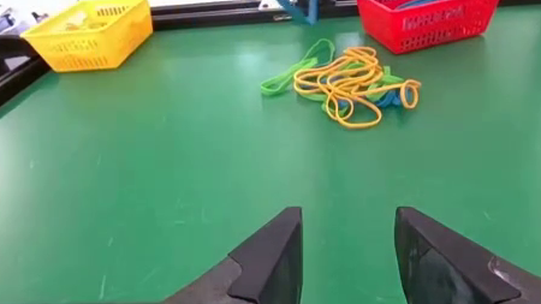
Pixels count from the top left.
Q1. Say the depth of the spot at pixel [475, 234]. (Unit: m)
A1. Somewhere near 0.232 metres.

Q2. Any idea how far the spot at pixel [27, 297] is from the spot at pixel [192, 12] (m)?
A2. Straight line: 0.509 metres.

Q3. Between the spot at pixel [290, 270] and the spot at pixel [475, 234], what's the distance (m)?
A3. About 0.197 metres, straight-line.

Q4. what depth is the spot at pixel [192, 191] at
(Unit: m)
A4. Looks like 0.312 metres.

